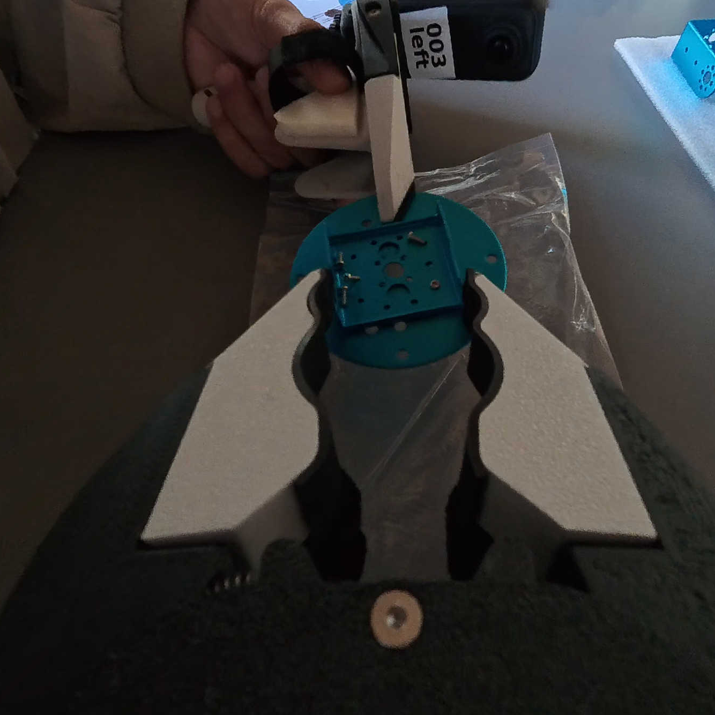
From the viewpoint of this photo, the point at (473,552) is 171 millimeters away.
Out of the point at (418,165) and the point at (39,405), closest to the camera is the point at (39,405).
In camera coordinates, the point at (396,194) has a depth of 162 millimeters.
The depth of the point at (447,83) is 304 millimeters.
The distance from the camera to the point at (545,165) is 238 millimeters.
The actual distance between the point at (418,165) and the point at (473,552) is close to 224 millimeters.
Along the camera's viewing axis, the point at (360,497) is 185 millimeters out.
